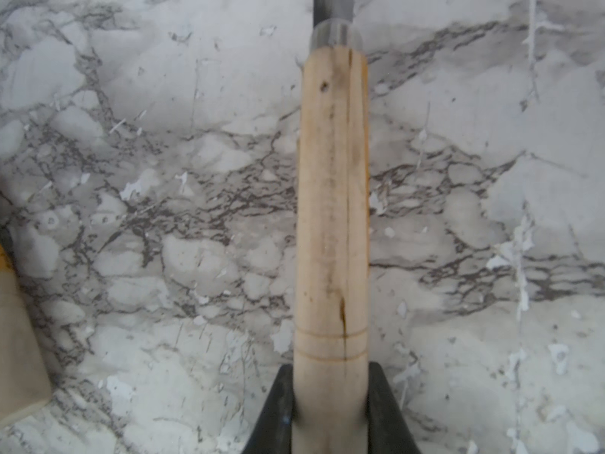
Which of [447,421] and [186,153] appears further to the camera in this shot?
[186,153]

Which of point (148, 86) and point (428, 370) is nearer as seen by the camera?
point (428, 370)

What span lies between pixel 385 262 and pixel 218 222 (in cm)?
7.5

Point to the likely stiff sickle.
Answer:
[330,197]

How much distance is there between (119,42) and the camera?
5.70 inches

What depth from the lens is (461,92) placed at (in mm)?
98

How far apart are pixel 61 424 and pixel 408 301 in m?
0.168

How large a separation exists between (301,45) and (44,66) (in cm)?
14.9

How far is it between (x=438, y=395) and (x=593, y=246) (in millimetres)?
74

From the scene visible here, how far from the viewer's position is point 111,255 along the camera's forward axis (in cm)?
13.1

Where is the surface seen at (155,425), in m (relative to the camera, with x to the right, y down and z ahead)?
(-0.064, 0.081, 0.115)

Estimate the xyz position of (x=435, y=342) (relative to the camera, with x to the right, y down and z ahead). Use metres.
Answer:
(0.050, 0.040, 0.091)

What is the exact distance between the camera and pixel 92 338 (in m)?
0.128

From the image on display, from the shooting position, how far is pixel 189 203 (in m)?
0.123

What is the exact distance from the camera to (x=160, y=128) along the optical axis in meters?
0.132

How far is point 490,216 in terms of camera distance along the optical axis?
91 mm

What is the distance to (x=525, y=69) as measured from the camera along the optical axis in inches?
3.68
